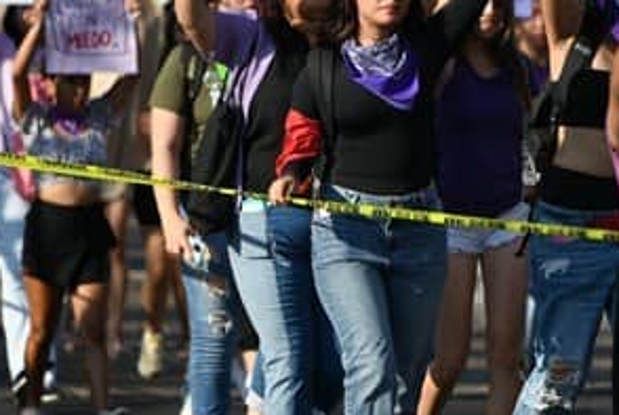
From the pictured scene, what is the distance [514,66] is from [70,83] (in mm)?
4136

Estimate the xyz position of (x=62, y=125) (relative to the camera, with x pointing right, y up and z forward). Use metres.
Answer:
(-1.03, 0.34, 20.80)

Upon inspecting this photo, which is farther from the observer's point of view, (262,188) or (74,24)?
(74,24)

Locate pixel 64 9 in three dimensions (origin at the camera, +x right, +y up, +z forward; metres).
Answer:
(-1.01, 0.81, 20.39)

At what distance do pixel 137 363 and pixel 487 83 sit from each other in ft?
28.4

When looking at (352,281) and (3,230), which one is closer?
(352,281)

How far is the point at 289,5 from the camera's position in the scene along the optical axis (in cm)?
1662

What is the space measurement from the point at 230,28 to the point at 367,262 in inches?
66.5

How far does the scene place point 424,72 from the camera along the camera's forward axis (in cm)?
1539

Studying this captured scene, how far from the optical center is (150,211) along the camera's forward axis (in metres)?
22.8

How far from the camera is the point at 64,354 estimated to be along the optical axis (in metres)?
25.9

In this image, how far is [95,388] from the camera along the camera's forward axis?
20.3m

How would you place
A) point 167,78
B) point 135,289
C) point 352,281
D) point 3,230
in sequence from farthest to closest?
point 135,289, point 3,230, point 167,78, point 352,281

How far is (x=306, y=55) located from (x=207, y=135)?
20.2 inches

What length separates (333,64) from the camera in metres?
15.4

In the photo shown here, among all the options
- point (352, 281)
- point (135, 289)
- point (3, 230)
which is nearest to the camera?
point (352, 281)

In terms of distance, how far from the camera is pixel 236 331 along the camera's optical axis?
61.1 feet

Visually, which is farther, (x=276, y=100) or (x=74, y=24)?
(x=74, y=24)

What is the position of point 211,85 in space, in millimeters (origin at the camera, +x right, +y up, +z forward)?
(-352, 439, 17913)

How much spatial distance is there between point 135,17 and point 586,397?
3.56 metres

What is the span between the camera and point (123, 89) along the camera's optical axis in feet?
69.4

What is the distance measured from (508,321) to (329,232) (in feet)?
6.04

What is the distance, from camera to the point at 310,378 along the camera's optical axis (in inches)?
639
